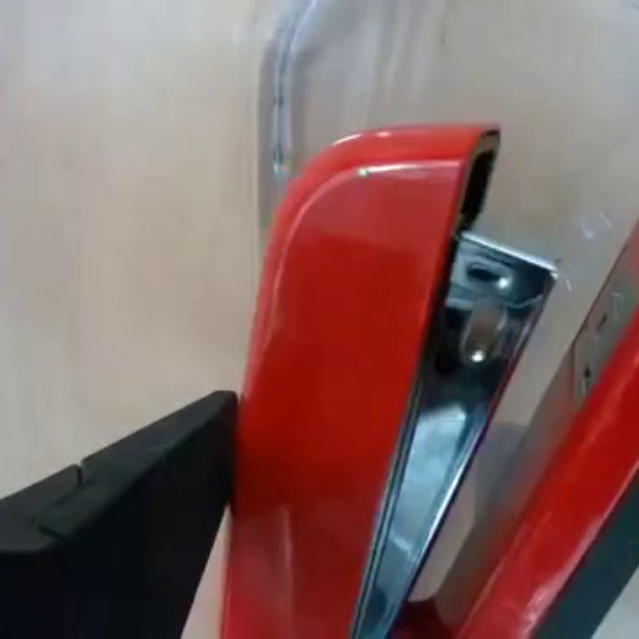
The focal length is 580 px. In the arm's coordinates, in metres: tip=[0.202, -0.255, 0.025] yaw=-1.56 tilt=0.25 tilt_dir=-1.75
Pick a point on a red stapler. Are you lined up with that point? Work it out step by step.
Red stapler: at (373, 338)
Where the gripper would land: (429, 425)
Offset right in the image: about -0.016 m
Offset up in the image: about 0.028 m
Image right, in the arm's axes = (cos(yaw), sin(yaw)) = (cos(-1.56), sin(-1.56)) = (0.011, -1.000)
Image up, in the arm's axes = (-sin(yaw), cos(yaw)) = (1.000, 0.011)
Move = offset right * image right + offset up * image up = -0.016 * (0.011, -1.000) + 0.028 * (1.000, 0.011) = (0.028, 0.016) m
Goal = tip + move = (0.202, -0.255) + (0.028, 0.016) = (0.230, -0.239) m
Distance to move = sqrt(0.028^2 + 0.016^2) = 0.032 m
Lined up (within 0.02 m)? 0.032 >= 0.02, so no
